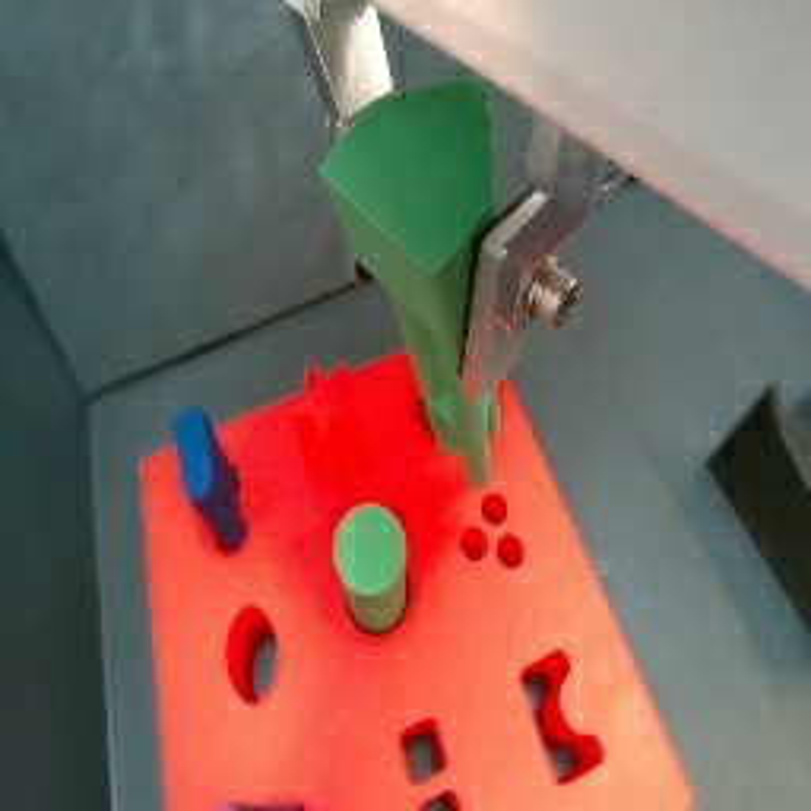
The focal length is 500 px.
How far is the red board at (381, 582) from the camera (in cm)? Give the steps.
Real size ~ 24.4 cm
Edge pixels: (150, 582), (597, 582)
Apparent size = 597 - 150 = 447 px
Depth = focal length * real size / apparent size = 500 * 24.4 / 447 = 27.3 cm
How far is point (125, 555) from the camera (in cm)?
33.1
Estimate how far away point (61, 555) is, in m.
0.30
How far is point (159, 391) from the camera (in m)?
0.38
